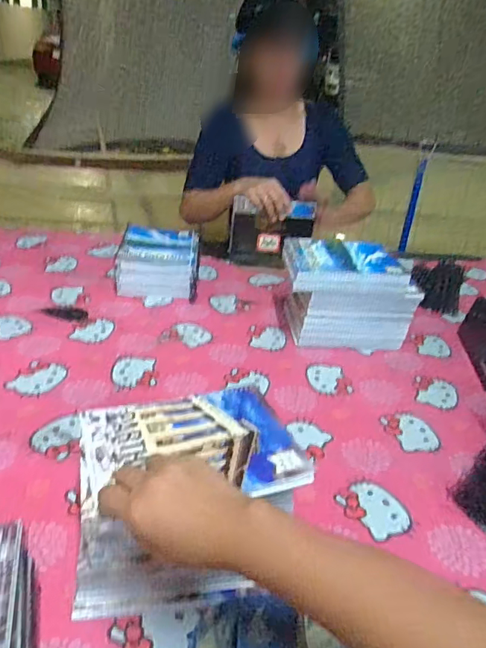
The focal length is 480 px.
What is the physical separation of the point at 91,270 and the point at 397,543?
83.4 centimetres

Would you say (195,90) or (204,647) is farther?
(195,90)

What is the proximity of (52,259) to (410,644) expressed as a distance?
1017 mm

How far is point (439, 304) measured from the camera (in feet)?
3.571

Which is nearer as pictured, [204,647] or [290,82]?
[204,647]

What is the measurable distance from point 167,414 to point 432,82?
5.623ft

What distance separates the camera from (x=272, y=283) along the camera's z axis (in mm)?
1089

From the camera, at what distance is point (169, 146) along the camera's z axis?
177.6 cm

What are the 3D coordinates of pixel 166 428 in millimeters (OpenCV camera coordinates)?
(-80, 110, 499)

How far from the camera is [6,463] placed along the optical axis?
0.584m

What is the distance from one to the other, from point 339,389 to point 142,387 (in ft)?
1.042

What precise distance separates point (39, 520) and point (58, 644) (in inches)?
5.37

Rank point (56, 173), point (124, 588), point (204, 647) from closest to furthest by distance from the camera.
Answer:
point (204, 647) < point (124, 588) < point (56, 173)

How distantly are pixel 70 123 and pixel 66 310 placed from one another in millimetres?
1161

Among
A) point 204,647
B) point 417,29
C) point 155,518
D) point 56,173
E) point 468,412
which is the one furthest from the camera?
point 56,173

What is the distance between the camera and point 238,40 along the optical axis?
120.9cm

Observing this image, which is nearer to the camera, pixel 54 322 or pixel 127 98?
pixel 54 322

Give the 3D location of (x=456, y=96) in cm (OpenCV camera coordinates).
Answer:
(77.4, -82.2, 172.1)

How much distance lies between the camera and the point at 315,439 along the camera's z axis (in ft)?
2.185

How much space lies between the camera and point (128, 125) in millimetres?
1772

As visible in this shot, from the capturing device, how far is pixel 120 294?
968 mm

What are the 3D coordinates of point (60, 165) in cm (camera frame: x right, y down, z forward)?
(-69.6, -60.7, 181.5)

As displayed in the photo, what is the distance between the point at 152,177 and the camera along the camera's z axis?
71.38 inches
